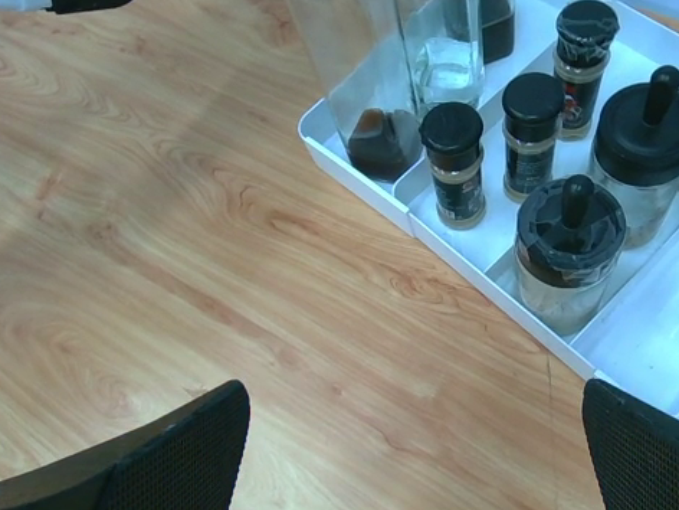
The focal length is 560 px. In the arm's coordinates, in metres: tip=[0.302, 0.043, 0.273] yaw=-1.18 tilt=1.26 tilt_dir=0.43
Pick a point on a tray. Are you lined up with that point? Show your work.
Tray: pixel (675, 333)
Where the gripper would land if it went straight down: (462, 491)
Error right in the image: about 0.156 m
Error up in the image: about 0.106 m
Image right, in the arm's axes = (cos(yaw), sin(yaw)) = (cos(-1.18), sin(-1.18)) = (0.381, -0.925)
Image up, in the arm's axes = (-sin(yaw), cos(yaw)) = (0.925, 0.381)
Move = error right * image right + error up * image up = 0.156 * (0.381, -0.925) + 0.106 * (0.925, 0.381) = (0.157, -0.104) m
New position = tip + move = (0.302, 0.043) + (0.157, -0.104) = (0.459, -0.061) m
Distance to move = sqrt(0.157^2 + (-0.104)^2) = 0.188 m
Lined up (within 0.02 m)? 0.188 >= 0.02, so no
